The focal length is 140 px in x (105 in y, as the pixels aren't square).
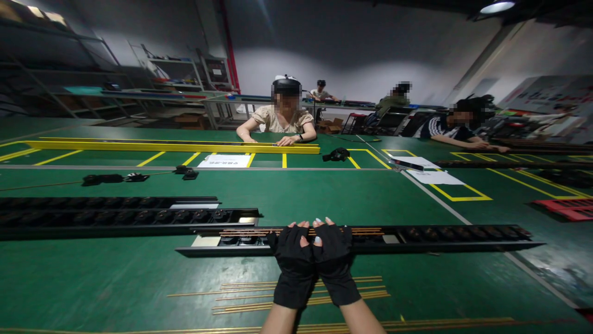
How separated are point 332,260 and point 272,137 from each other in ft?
3.752

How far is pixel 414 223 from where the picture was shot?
0.445 metres

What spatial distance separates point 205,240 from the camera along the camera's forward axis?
1.222 ft

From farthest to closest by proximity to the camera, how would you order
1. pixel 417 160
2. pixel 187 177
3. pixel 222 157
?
pixel 417 160 → pixel 222 157 → pixel 187 177

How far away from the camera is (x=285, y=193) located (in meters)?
0.537

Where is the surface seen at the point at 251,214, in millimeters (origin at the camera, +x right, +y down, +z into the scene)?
(-150, 196, 445)

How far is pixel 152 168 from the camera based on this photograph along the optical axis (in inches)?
23.79

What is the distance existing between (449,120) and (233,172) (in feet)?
6.401

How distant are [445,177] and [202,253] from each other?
3.516ft

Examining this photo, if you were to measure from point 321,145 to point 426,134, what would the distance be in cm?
130.6

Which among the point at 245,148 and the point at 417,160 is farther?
the point at 417,160

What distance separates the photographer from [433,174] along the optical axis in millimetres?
760

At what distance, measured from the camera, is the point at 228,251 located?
1.075ft

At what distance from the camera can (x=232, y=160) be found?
29.36 inches

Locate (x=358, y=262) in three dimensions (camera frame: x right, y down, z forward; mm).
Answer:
(140, 308, 346)

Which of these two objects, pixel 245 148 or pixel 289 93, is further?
pixel 289 93

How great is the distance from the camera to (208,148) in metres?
0.768

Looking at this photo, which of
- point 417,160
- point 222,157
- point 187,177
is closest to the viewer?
point 187,177

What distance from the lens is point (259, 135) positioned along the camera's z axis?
3.920 feet

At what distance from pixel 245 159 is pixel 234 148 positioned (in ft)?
0.384

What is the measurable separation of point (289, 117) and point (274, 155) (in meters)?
0.695

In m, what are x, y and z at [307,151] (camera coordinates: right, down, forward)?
(0.046, -0.113, 0.824)
